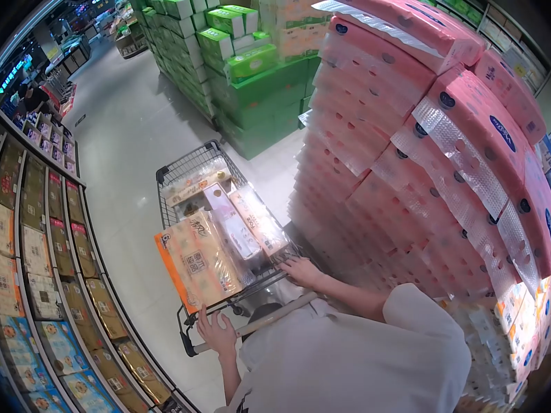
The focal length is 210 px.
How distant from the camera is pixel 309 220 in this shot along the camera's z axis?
1102 millimetres

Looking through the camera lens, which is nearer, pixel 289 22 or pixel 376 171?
pixel 376 171

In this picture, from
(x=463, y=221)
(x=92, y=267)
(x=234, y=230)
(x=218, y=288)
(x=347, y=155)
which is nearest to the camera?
(x=463, y=221)

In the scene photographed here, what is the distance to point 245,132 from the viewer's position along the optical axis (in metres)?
1.540

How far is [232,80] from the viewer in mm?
1054

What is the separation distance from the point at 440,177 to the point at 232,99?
133.7cm

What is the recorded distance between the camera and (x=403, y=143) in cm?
34.7

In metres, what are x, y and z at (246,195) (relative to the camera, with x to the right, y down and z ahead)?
(-0.110, -0.040, 0.790)

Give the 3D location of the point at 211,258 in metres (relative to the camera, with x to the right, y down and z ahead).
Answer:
(-0.196, 0.160, 0.616)

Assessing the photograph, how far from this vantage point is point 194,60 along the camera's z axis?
3.642ft

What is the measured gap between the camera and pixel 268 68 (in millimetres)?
1154

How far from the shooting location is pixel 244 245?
71.5 cm

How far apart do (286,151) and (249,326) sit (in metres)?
1.483

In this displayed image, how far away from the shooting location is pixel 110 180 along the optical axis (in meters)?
1.821

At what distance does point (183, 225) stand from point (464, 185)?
0.763 metres

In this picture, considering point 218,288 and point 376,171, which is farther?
point 218,288

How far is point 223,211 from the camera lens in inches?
30.59

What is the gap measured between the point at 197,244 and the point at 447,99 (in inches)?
28.84

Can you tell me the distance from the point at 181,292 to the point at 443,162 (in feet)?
2.545

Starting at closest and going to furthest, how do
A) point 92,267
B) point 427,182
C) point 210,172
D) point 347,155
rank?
point 427,182
point 347,155
point 210,172
point 92,267

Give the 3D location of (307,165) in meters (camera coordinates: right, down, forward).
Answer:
(0.122, -0.156, 0.783)

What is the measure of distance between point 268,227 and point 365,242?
1.283 ft

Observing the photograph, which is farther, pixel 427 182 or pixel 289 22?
pixel 289 22
